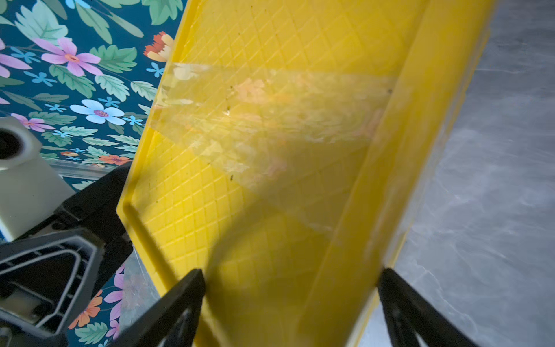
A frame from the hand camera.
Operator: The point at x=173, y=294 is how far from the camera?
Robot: roughly 7.4 cm
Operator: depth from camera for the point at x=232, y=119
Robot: roughly 10.3 cm
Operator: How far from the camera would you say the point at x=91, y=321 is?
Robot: roughly 59.7 cm
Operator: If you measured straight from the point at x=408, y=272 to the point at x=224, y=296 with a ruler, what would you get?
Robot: roughly 23.2 cm
